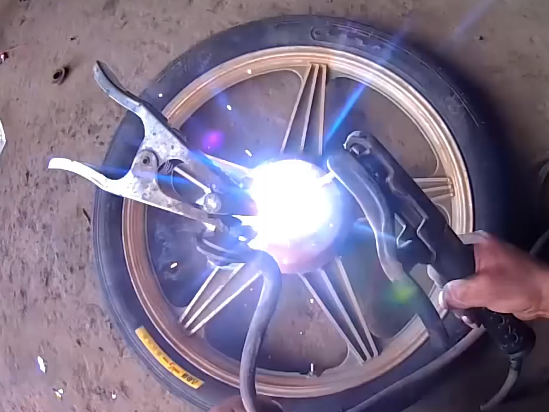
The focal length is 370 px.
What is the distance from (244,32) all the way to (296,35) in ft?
0.250

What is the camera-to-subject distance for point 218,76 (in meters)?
0.514

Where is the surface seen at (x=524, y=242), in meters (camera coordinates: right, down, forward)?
(0.373, 0.048, 0.460)

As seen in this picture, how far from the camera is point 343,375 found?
43.2 cm

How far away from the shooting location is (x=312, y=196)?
1.567 feet

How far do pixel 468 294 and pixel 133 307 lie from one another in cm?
41.3

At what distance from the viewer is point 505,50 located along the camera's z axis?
520mm

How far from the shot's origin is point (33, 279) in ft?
1.917

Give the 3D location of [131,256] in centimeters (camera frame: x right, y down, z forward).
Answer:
(-20.4, 6.6, 49.1)

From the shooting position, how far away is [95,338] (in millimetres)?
547

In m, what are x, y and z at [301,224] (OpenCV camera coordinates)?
(0.034, 0.023, 0.470)

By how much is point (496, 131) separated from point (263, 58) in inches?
14.61

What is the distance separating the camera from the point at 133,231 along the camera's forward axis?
0.501 metres

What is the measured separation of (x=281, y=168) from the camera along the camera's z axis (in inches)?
18.99

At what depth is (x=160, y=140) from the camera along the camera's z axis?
26.0 centimetres
